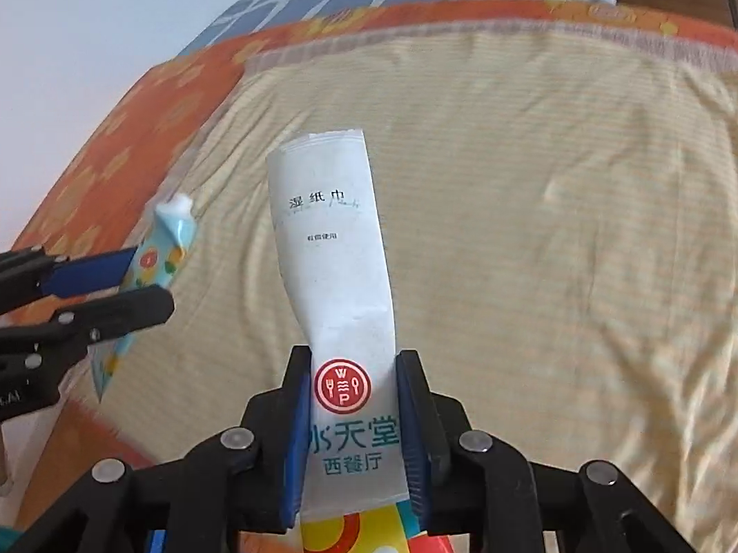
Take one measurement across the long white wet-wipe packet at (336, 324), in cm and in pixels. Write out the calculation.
True span ≈ 2.6 cm
Opposite edges: (302, 328), (393, 318)
Span in pixels = sqrt((393 - 302)^2 + (328 - 318)^2) = 92 px
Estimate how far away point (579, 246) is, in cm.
24.2
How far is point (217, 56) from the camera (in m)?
0.718
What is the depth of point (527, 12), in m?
0.435
